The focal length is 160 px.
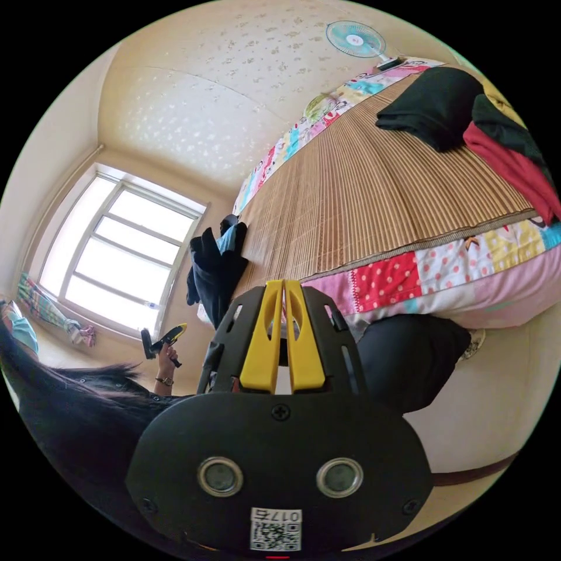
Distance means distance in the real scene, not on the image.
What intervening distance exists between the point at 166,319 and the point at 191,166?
79.52 inches

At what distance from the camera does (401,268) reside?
20.5 cm

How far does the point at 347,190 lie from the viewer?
35.1 centimetres

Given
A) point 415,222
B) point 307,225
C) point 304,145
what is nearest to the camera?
point 415,222

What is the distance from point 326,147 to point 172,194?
7.325 feet

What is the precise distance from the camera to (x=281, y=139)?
47.56 inches

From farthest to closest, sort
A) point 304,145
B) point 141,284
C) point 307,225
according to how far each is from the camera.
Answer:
point 141,284 > point 304,145 > point 307,225

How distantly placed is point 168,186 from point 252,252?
83.07 inches

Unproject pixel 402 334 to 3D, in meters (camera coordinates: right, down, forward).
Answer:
(0.184, 0.072, 0.197)

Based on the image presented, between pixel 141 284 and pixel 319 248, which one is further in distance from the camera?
pixel 141 284

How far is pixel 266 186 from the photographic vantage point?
0.967 metres

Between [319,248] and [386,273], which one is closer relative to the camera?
[386,273]

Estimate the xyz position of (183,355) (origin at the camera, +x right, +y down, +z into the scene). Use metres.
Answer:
(-1.165, 0.837, 1.660)

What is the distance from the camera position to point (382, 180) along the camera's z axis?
267 millimetres

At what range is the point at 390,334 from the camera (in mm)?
211

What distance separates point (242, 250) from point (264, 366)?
2.812 ft

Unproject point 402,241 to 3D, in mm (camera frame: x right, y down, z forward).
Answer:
(192, -70, 207)

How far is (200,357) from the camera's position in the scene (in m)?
1.765

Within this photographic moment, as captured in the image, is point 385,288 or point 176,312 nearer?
point 385,288

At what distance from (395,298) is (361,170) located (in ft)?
1.113

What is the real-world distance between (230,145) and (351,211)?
1.922m

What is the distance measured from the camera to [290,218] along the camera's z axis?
0.562 m

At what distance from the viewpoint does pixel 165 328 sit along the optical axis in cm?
161.5
